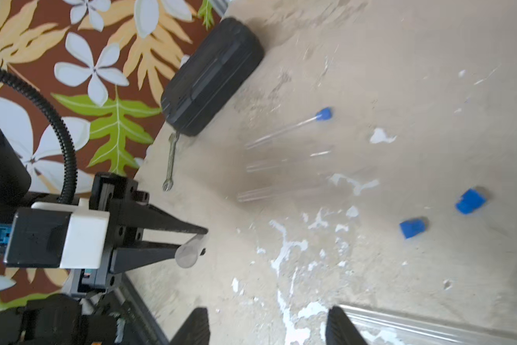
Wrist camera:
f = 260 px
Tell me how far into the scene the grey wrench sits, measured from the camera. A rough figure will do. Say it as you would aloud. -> fifty-seven centimetres
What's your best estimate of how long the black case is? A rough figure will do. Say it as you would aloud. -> twenty-four centimetres
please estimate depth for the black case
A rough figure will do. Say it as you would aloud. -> fifty-one centimetres
